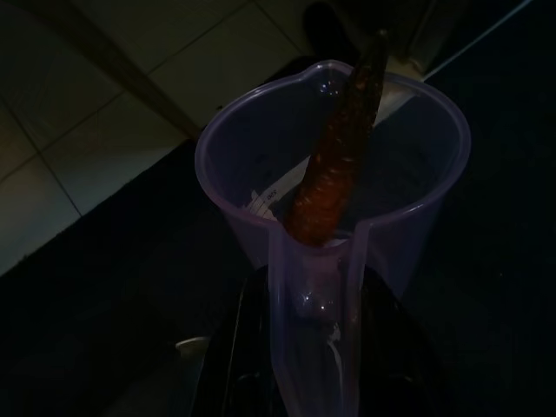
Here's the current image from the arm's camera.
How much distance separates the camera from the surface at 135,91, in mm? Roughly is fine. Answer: 489 millimetres
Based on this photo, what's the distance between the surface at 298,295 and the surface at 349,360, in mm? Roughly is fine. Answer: 22 millimetres
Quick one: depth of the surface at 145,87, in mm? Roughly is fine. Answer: 494 millimetres
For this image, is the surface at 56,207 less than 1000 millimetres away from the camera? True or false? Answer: True
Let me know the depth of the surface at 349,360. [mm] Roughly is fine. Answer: 82 millimetres
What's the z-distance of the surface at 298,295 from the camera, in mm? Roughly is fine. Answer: 98 millimetres
